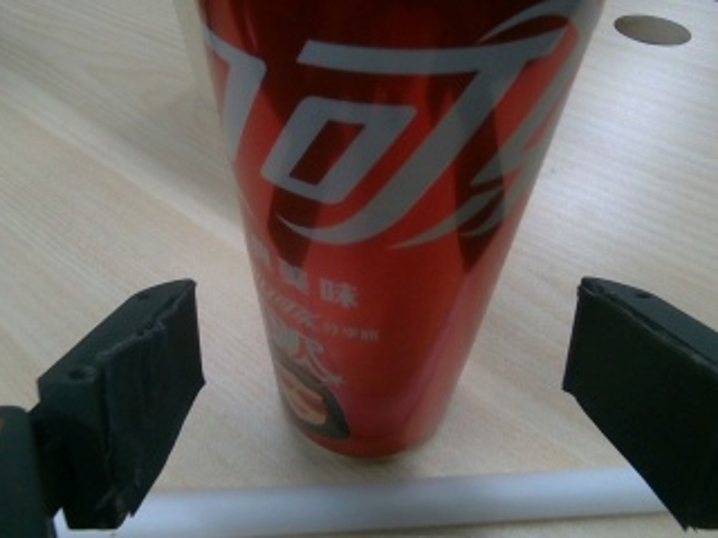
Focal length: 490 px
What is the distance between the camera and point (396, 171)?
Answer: 6.8 cm
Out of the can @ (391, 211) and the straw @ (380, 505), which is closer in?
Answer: the can
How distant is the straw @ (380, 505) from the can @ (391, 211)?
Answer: 9.4 cm
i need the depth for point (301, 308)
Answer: 9.3 cm
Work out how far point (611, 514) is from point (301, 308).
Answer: 11.4 cm
